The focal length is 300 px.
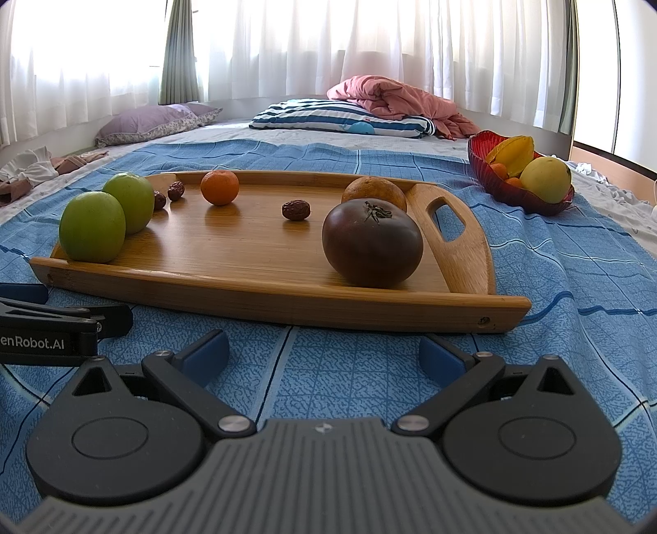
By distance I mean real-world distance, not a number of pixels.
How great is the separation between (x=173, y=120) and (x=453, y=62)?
1.450 m

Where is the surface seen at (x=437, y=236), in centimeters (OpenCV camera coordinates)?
(9.6, -2.2, 25.1)

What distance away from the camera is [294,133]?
0.962 metres

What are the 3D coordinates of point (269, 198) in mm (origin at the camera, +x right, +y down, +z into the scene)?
(-62, -70, 333)

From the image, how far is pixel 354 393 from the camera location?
5.10 inches

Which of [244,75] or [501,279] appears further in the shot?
[244,75]

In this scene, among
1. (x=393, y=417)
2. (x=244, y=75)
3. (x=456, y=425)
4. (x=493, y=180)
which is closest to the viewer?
(x=456, y=425)

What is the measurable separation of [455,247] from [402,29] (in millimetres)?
1632

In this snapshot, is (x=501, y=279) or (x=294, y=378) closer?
(x=294, y=378)

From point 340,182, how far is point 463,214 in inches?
6.78

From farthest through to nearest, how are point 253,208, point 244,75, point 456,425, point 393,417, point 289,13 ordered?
1. point 244,75
2. point 289,13
3. point 253,208
4. point 393,417
5. point 456,425

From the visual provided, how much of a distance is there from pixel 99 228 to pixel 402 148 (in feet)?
2.625

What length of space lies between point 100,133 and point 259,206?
4.531 ft

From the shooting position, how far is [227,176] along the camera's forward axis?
0.992ft

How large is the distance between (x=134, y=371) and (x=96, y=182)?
21.72 inches

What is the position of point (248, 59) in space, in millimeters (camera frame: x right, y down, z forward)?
(-440, -1158, 1439)

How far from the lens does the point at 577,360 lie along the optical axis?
12.4 centimetres

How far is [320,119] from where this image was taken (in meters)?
1.052

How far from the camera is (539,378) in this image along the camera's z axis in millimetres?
65

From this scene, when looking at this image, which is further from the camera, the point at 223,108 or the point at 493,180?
the point at 223,108

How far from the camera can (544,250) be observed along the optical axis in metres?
0.247

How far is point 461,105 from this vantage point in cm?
137.1

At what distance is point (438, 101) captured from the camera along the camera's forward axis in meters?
1.165
